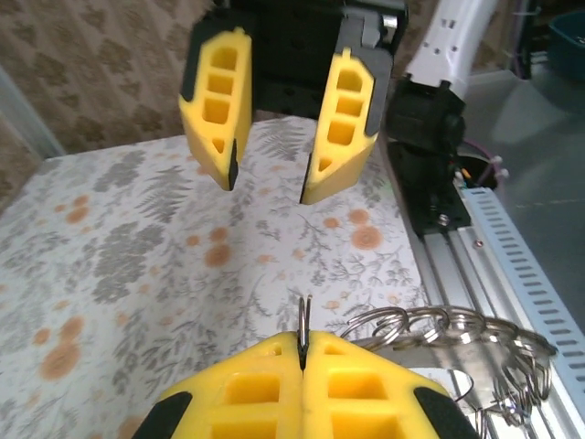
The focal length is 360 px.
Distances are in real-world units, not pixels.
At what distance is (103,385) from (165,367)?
7.1 cm

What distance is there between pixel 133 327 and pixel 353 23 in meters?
0.416

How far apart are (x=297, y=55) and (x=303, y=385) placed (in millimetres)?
162

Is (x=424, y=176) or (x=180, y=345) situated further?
(x=424, y=176)

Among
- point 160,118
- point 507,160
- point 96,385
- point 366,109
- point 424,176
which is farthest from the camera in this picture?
point 160,118

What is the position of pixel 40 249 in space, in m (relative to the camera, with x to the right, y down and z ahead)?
(-0.412, 0.047, 0.569)

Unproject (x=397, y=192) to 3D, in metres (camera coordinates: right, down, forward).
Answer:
(0.147, -0.040, 0.515)

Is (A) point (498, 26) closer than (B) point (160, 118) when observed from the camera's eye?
Yes

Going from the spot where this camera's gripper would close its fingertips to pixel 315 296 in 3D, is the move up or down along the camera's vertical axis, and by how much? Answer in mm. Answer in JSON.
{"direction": "down", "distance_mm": 56}

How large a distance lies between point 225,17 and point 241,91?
0.135ft

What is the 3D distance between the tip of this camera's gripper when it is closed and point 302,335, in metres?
0.011

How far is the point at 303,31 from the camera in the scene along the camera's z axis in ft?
0.554

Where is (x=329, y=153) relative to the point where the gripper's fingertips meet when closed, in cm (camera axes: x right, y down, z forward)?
(1.2, -6.2, 5.3)

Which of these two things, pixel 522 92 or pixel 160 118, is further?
pixel 160 118

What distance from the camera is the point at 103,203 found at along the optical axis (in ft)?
2.057

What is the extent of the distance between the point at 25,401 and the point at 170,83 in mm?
590

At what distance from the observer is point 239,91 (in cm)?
14.9

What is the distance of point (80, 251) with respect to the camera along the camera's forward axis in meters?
0.549

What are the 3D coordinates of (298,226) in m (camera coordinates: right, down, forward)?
(0.004, 0.009, 0.505)

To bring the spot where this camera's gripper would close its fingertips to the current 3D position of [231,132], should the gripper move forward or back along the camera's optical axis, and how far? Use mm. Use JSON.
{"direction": "forward", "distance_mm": 53}

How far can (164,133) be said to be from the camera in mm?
814

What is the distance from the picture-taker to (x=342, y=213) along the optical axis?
507 mm

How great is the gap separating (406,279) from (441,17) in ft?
0.977

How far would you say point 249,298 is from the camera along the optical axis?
0.433 metres

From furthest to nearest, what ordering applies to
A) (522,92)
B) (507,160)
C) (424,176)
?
(522,92)
(507,160)
(424,176)

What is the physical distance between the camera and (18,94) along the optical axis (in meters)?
0.738

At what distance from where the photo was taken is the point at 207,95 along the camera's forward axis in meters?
0.148
